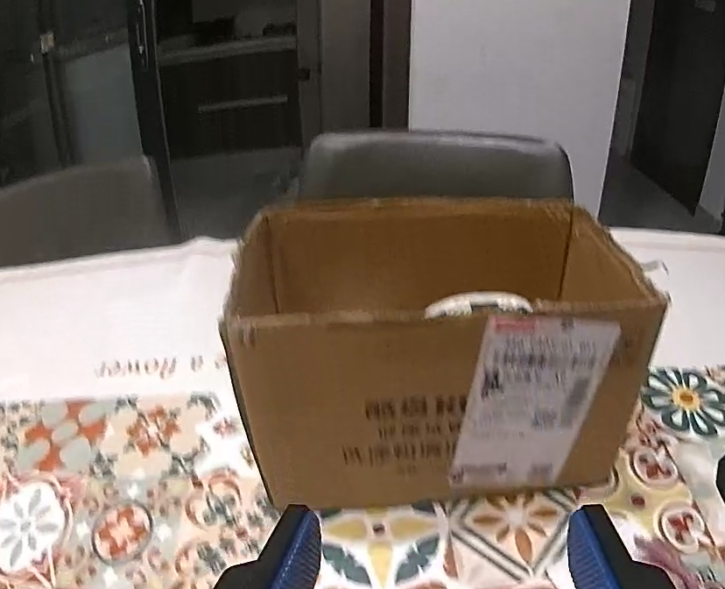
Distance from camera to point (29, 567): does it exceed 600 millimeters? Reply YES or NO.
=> NO
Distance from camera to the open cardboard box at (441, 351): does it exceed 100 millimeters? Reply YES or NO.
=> YES
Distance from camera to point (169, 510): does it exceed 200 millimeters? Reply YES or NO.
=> YES
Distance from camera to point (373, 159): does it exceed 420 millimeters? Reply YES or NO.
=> YES
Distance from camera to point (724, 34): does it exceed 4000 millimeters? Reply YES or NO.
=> NO
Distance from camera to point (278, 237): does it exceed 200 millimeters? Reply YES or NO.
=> YES
